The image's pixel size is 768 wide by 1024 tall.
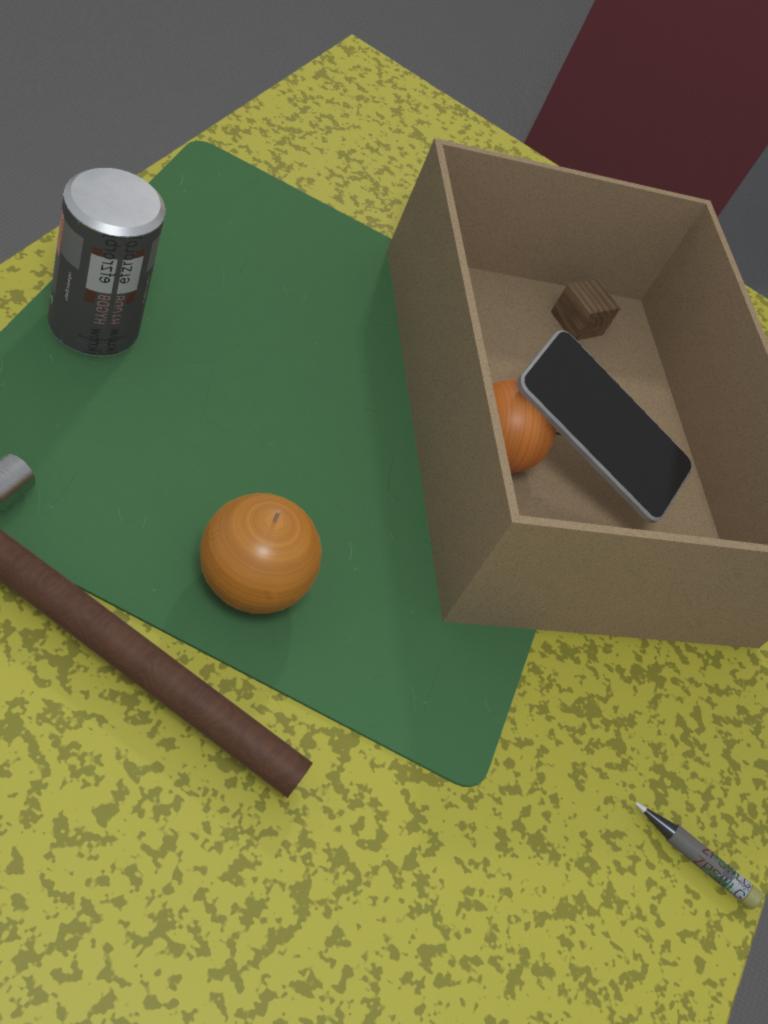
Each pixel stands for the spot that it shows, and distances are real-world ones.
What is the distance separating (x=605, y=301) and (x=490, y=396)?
29.1cm

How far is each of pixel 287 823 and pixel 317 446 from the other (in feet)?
0.954

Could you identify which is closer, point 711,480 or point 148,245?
point 148,245

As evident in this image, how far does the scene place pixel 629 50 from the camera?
222.8cm

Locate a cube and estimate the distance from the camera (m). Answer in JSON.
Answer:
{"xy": [585, 309], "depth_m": 0.982}

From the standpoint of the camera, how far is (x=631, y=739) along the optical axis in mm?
779

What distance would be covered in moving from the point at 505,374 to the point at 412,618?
0.270 meters

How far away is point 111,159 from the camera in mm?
2154

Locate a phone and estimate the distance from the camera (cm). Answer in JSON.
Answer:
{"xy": [605, 425], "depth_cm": 84.9}

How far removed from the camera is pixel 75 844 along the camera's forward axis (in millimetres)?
618

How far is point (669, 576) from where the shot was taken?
76.4 centimetres

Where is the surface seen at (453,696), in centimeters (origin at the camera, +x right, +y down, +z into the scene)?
(4.6, 12.2, 75.0)

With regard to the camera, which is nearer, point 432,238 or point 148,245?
point 148,245

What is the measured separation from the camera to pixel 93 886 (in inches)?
23.93

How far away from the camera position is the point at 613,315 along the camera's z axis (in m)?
1.002

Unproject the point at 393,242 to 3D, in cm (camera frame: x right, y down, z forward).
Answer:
(0.8, -23.5, 98.7)

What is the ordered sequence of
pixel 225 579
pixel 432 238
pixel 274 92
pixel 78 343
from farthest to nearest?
pixel 274 92
pixel 432 238
pixel 78 343
pixel 225 579

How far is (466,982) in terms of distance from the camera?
642mm

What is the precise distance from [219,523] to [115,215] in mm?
216
